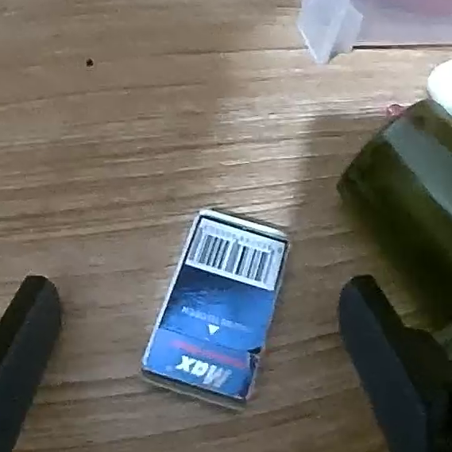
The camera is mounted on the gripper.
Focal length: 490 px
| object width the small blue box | 2.7 centimeters |
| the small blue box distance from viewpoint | 11.5 centimeters |
